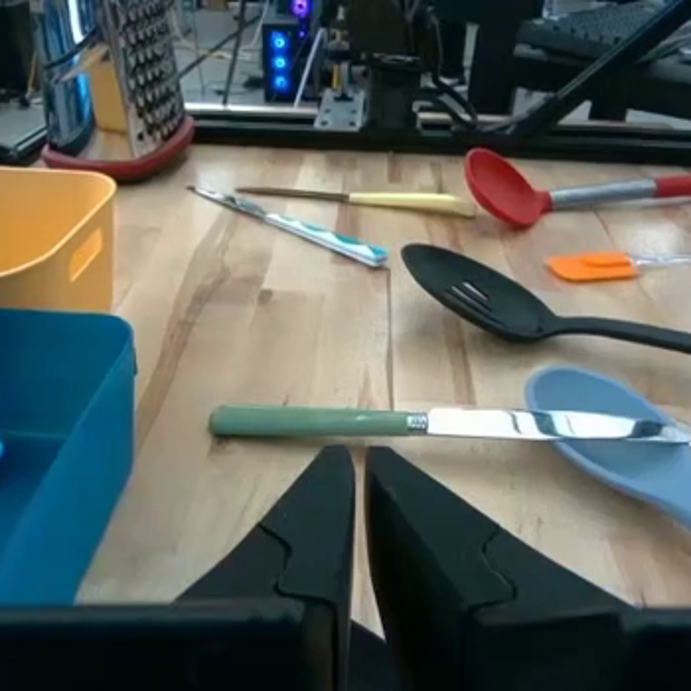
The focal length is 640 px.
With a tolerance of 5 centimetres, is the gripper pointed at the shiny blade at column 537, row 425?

no

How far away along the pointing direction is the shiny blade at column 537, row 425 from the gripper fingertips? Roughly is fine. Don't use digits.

fifteen centimetres

